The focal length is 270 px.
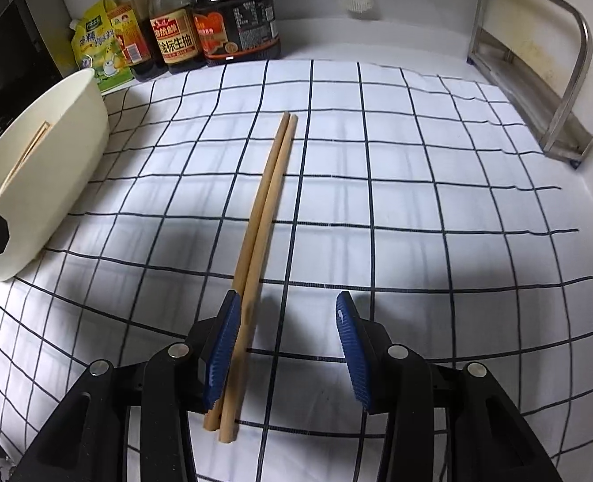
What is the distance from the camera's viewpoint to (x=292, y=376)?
0.404 ft

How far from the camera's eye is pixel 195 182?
0.626 feet

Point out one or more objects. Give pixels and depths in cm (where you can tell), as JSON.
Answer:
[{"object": "bowl", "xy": [44, 166]}, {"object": "metal rack", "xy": [543, 69]}, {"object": "checked cloth", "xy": [419, 210], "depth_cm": 16.3}]

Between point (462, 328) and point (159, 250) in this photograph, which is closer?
point (462, 328)

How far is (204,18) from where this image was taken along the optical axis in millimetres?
216

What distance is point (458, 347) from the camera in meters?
0.120

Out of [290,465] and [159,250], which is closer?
[290,465]

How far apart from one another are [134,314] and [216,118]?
0.185 meters

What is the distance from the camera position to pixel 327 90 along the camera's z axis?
224 millimetres

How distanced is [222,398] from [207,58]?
1.180 ft

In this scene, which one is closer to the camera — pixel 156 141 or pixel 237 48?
pixel 156 141

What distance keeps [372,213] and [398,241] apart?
0.080 ft

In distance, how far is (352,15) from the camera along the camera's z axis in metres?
0.277

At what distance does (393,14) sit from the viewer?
0.870ft

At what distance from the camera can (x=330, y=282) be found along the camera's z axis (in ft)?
0.481

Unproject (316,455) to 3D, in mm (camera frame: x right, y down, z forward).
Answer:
(11, 104, 101)

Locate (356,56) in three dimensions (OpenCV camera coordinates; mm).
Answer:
(79, -238, 287)

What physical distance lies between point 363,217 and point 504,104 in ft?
0.728
